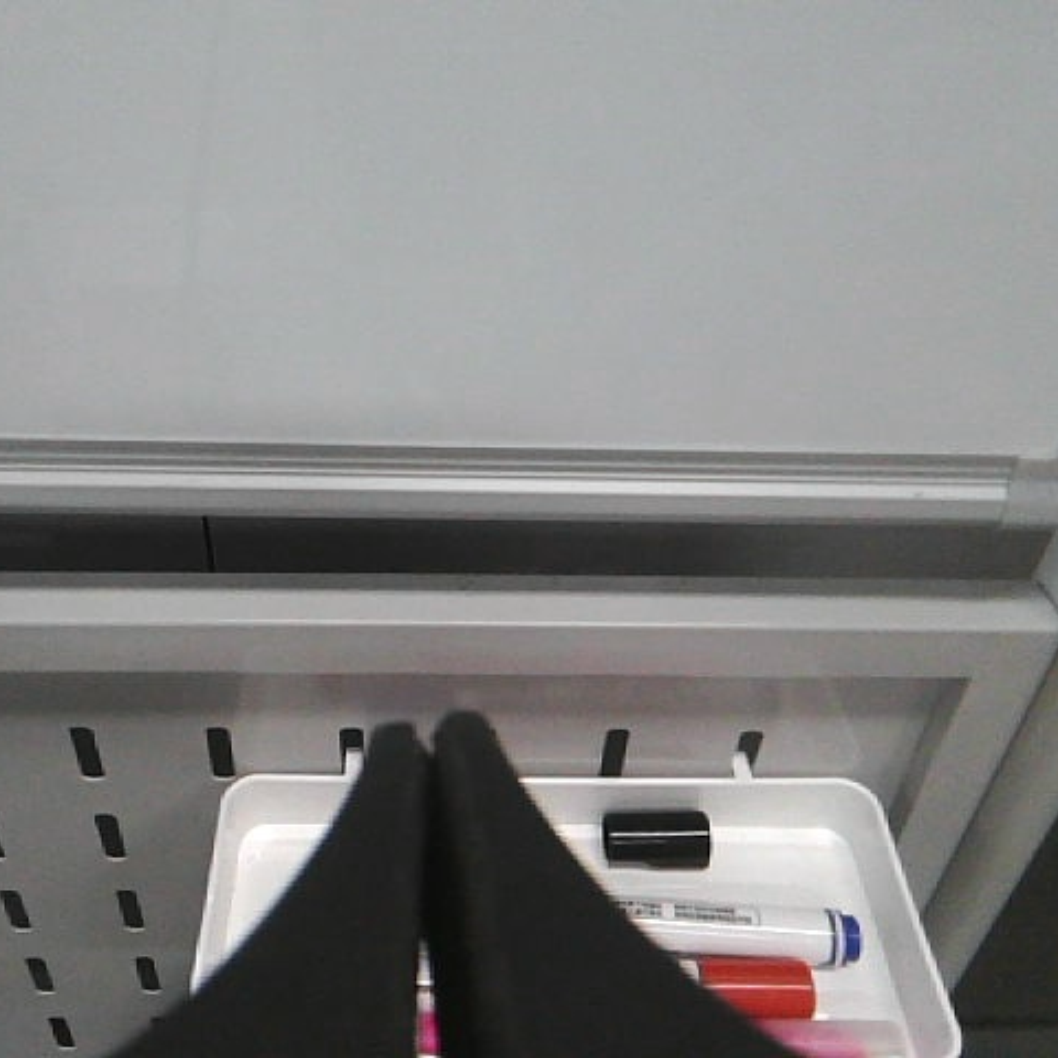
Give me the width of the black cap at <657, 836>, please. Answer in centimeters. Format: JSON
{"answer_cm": 1.8}

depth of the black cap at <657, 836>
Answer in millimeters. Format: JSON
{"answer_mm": 339}

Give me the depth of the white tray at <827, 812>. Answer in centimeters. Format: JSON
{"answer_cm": 34.3}

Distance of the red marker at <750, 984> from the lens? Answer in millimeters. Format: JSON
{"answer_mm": 308}

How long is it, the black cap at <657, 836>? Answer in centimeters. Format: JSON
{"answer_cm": 3.3}

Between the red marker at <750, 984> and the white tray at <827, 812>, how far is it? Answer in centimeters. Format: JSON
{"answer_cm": 6.2}

